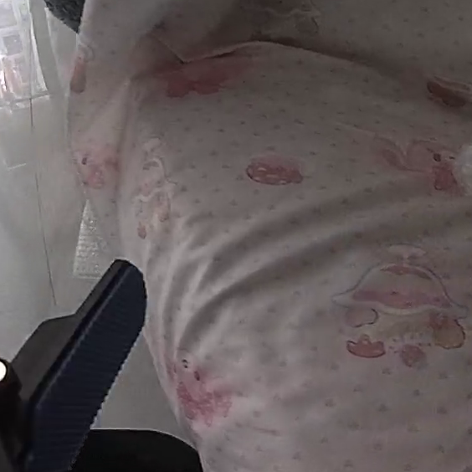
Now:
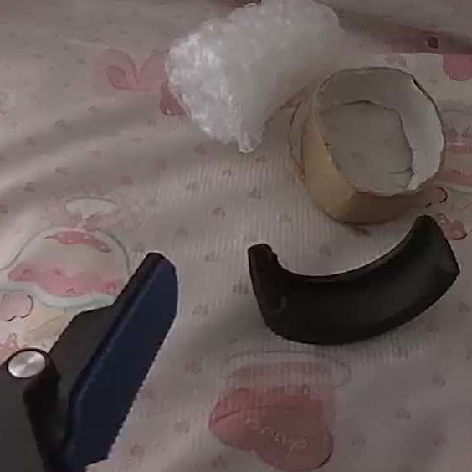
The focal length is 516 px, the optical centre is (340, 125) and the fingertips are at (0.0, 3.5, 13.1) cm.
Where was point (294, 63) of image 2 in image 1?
out of view
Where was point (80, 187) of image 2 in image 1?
[395, 237]
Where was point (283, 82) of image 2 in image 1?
out of view
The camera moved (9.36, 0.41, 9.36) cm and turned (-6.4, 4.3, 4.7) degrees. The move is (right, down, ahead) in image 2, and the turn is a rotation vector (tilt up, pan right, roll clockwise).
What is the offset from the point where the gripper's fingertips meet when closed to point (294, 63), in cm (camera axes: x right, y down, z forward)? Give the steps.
Same point in image 1: out of view, so can't triangulate
Depth ≈ 16.3 cm
Right of the camera = (x − centre x) × depth / focal length = (294 − 340) × 16.3 / 516 = -1.5 cm
Down from the camera = (y − centre y) × depth / focal length = (63 − 125) × 16.3 / 516 = -2.0 cm
From the fingertips = (right, down, depth) − fingertips = (-1.5, -2.0, 16.3) − (0.0, 3.5, 13.1) = (-1.5, -5.5, 3.2) cm
Would closing now pinch that exact spot? no
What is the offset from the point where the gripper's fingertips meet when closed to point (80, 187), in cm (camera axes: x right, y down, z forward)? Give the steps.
Same point in image 1: (395, 237)
Lens distortion: too large to triangulate
Depth ≈ 14.8 cm
Right of the camera ≈ -8.2 cm
Down from the camera ≈ 2.0 cm
From the fingertips = (right, down, depth) − fingertips = (-8.2, 2.0, 14.8) − (0.0, 3.5, 13.1) = (-8.2, -1.5, 1.7) cm
Would closing now pinch that exact spot? no
